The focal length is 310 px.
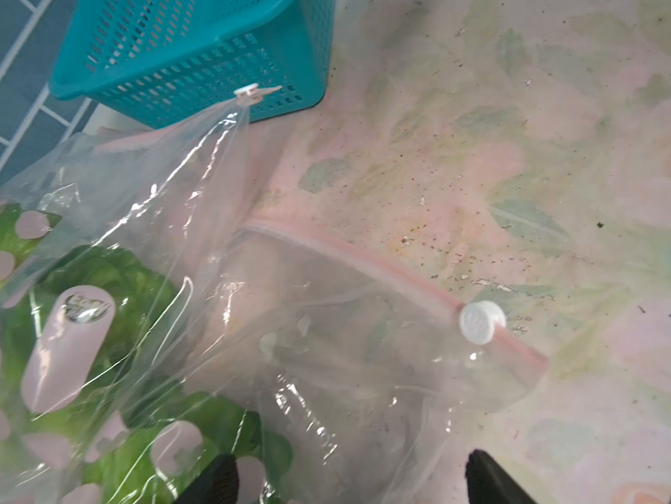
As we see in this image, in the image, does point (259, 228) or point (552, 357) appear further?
point (259, 228)

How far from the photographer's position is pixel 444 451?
0.577 feet

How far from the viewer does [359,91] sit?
0.299m

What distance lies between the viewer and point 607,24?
0.229 m

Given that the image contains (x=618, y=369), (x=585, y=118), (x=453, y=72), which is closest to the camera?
(x=618, y=369)

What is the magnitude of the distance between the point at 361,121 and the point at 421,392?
218mm

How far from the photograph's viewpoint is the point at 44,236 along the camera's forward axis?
0.293 metres

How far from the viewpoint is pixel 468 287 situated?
204 millimetres

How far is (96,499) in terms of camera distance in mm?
142

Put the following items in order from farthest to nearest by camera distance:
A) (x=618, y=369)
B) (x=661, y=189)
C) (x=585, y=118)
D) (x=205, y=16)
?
(x=205, y=16)
(x=585, y=118)
(x=661, y=189)
(x=618, y=369)

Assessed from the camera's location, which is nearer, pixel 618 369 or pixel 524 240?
pixel 618 369

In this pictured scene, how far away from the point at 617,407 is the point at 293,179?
0.276 metres

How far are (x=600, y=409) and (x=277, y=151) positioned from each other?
30.8 cm

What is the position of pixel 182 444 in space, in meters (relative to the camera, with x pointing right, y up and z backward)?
(-0.078, -0.092, -0.154)

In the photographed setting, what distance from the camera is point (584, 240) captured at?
0.187 meters

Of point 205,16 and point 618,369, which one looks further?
point 205,16

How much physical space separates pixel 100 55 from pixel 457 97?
13.54 inches

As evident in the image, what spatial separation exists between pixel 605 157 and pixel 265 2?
239mm

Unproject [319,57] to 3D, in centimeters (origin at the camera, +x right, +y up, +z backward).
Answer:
(-1.3, 15.2, -27.7)

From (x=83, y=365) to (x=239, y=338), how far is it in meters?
0.101

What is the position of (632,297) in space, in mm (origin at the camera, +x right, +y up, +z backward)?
(172, -25, -168)

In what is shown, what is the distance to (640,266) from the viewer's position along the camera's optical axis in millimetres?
172

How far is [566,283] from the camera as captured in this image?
18.3 centimetres
